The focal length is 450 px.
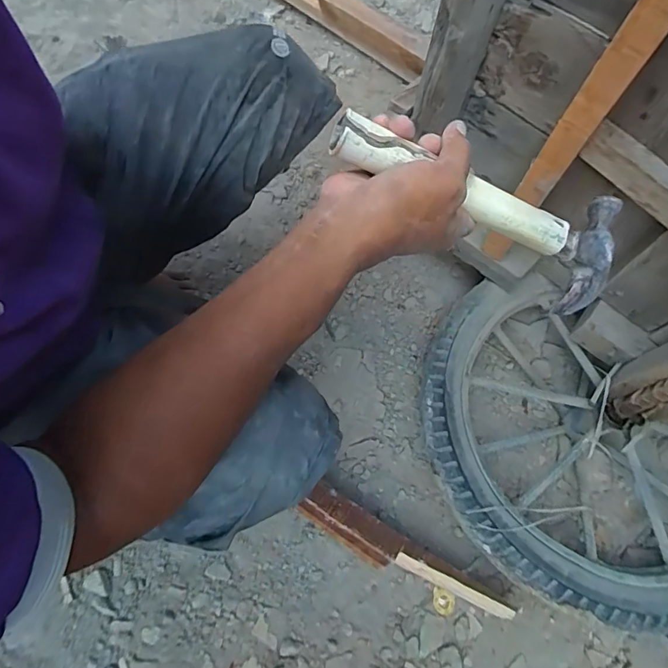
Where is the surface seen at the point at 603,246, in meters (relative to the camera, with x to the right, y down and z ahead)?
(0.215, -0.070, 0.353)

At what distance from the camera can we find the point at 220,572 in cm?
66.7

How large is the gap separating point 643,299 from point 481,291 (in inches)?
8.92

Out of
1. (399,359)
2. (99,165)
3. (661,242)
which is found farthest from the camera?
(399,359)

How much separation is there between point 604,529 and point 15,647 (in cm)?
86.0

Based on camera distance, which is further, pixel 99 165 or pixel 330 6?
pixel 330 6

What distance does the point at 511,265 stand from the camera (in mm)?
695

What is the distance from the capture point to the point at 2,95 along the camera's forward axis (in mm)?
247

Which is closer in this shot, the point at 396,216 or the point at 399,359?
the point at 396,216

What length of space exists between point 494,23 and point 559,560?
69.5 centimetres

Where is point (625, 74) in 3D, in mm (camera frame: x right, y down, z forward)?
(279, -249, 420)

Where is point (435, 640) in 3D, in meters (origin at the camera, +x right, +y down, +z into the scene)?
(0.145, 0.435, 0.651)

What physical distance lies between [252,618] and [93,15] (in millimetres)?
1344

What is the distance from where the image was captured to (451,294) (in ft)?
2.78

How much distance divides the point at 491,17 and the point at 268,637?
85.7 cm

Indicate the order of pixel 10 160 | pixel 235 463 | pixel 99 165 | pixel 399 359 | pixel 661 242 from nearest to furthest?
pixel 10 160 → pixel 235 463 → pixel 99 165 → pixel 661 242 → pixel 399 359

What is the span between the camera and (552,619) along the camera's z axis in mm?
669

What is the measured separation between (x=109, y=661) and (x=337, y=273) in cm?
66.3

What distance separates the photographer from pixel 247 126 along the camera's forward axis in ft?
1.48

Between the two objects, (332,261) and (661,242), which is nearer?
(332,261)

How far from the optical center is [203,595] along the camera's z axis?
65.3 cm

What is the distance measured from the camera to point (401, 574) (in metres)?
0.67

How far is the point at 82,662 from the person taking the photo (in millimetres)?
629
